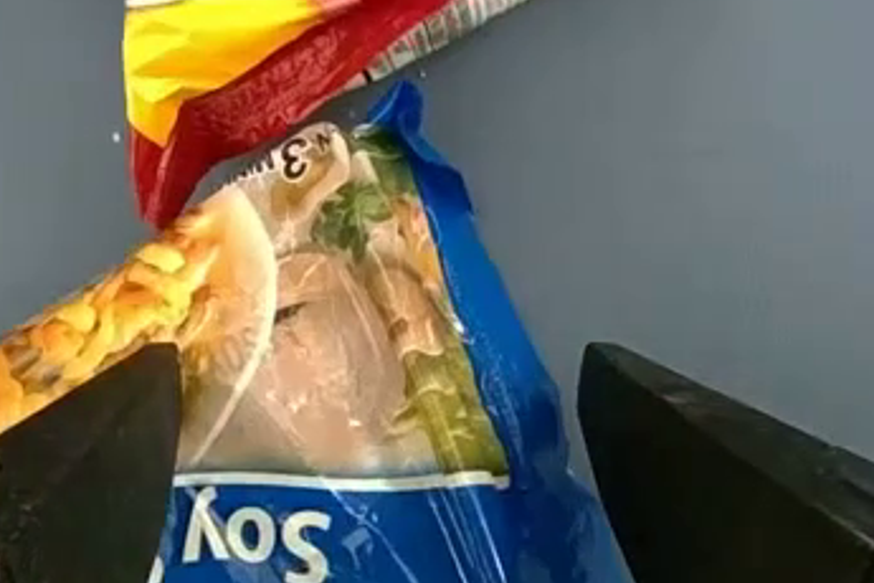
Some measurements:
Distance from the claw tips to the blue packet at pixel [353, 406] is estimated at 9 millimeters.
